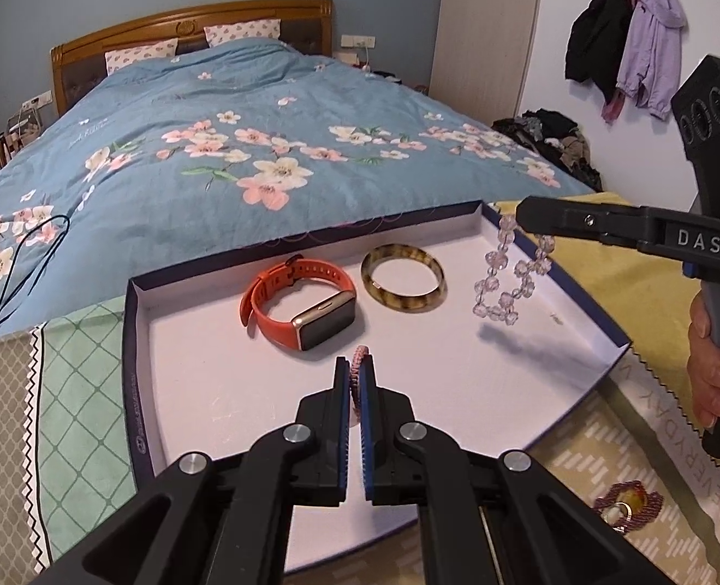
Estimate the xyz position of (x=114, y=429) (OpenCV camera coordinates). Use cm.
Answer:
(-13.7, 7.9, 14.1)

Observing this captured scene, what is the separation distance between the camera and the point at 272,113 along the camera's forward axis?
77.9 cm

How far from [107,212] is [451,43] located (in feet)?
8.221

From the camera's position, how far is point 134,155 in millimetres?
468

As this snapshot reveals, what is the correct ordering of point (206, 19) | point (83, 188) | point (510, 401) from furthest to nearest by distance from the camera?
1. point (206, 19)
2. point (83, 188)
3. point (510, 401)

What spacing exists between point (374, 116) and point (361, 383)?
0.922m

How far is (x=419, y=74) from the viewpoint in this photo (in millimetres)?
2198

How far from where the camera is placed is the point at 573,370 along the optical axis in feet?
0.656

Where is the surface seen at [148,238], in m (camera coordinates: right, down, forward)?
(-0.254, -0.063, 0.344)

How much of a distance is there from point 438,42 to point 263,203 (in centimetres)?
248.9

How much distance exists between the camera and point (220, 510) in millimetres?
63

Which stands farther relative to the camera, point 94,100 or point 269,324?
point 94,100

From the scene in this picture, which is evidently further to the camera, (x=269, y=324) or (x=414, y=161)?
(x=414, y=161)

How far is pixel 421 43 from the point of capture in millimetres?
2005

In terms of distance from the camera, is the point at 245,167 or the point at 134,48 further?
the point at 134,48

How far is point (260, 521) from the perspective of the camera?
5.2cm

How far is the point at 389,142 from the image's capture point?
28.07 inches

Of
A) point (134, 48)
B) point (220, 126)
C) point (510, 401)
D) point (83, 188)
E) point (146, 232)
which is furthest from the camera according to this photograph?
point (134, 48)

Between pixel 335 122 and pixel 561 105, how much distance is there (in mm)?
1419

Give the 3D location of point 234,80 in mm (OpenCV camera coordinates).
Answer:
(-532, -906, 1158)

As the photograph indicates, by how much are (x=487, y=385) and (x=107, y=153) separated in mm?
783

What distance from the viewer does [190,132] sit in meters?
0.558

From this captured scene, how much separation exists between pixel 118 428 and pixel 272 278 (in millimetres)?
138
